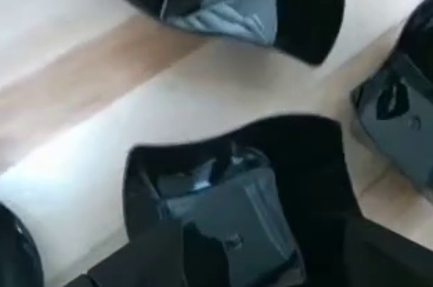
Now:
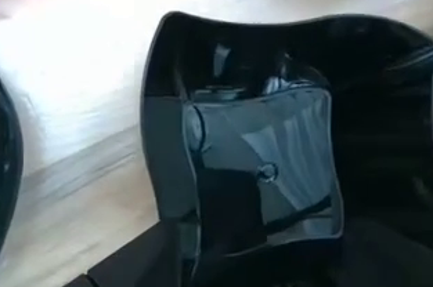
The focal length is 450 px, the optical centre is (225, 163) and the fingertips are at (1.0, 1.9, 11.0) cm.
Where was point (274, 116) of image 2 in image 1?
[231, 196]
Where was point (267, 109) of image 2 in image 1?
[225, 192]
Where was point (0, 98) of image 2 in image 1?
[21, 232]
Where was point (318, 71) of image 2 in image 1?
[261, 153]
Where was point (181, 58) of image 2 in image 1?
[149, 172]
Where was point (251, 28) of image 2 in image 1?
[200, 143]
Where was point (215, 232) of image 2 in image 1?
out of view
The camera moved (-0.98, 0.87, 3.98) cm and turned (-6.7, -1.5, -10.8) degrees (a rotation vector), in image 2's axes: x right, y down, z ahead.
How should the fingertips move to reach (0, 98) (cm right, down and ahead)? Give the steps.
Same point in image 1: (21, 232)
Lens distortion: small
Corrected for the turn = (21, 232) rotated by (6.7, 1.5, 10.8) degrees = (32, 141)
Disparity in y = 141 - 98 = 43 px
Pixels from centre = 141 - 163 = -22 px
Depth = (focal length · move down - pixels from centre · move ahead) / disparity = (450 · 0.87 - (-22) · 3.98) / 43 = (391.5 - (-87.56)) / 43 = 479.06 / 43 = 11.1 cm
Right of the camera = (x - centre x) · depth / focal length = (0 - 225) · 11.1 / 450 = -5.5 cm
Down from the camera = (y - centre y) · depth / focal length = (98 - 163) · 11.1 / 450 = -1.6 cm
From the fingertips = (right, down, depth) - fingertips = (-5.5, -1.6, 11.1) - (1.0, 1.9, 11.0) = (-6.5, -3.5, 0.1) cm
Is that point where the fingertips would close? no
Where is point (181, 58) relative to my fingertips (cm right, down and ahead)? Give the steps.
Same point in image 1: (149, 172)
Lens distortion: small
Corrected for the turn = (149, 172) rotated by (6.7, 1.5, 10.8) degrees = (165, 106)
Disparity in y = 106 - 58 = 48 px
Pixels from centre = 106 - 163 = -57 px
Depth = (focal length · move down - pixels from centre · move ahead) / disparity = (450 · 0.87 - (-57) · 3.98) / 48 = (391.5 - (-226.86)) / 48 = 618.36 / 48 = 12.9 cm
Right of the camera = (x - centre x) · depth / focal length = (181 - 225) · 12.9 / 450 = -1.3 cm
Down from the camera = (y - centre y) · depth / focal length = (58 - 163) · 12.9 / 450 = -3.0 cm
From the fingertips = (right, down, depth) - fingertips = (-1.3, -3.0, 12.9) - (1.0, 1.9, 11.0) = (-2.3, -4.9, 1.9) cm
Is that point where the fingertips would close? no
